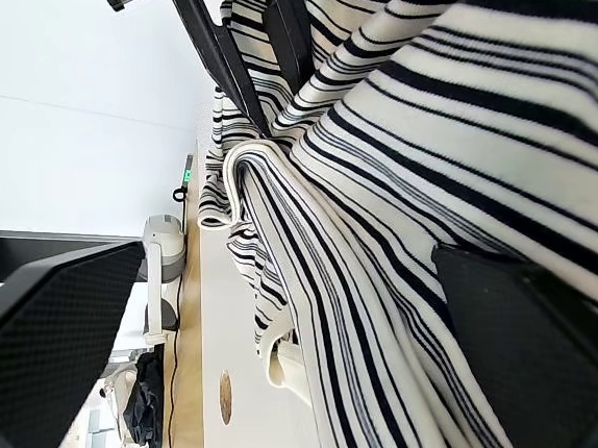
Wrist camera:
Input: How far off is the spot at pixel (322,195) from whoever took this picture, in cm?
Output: 14.5 cm
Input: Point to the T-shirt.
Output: (399,177)
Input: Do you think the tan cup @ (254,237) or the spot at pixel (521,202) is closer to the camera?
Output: This image doesn't seem to have a tan cup in it.
